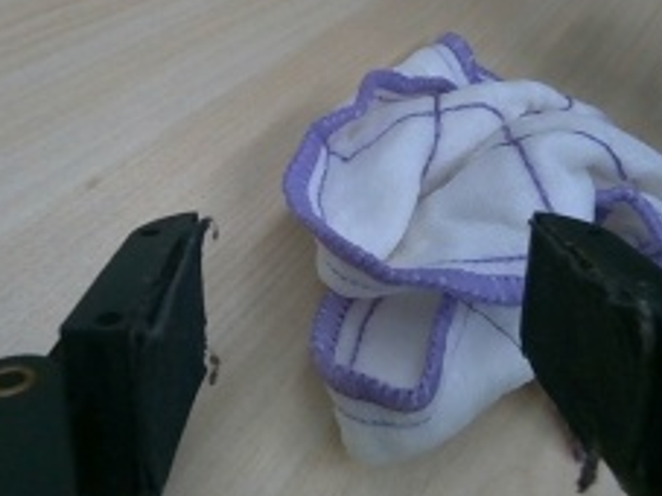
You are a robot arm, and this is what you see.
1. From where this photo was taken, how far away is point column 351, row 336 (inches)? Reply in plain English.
Looking through the camera, point column 351, row 336 is about 5.5 in away.
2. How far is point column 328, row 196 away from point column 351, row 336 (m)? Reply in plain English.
A string stretched from point column 328, row 196 to point column 351, row 336 would measure 0.033 m.
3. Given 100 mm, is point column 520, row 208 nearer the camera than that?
No
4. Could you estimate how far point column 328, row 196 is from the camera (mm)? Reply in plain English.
The z-distance from the camera to point column 328, row 196 is 150 mm.
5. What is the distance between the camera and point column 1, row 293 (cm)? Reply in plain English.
Point column 1, row 293 has a depth from the camera of 13.0 cm.
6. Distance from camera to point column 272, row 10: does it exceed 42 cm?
No
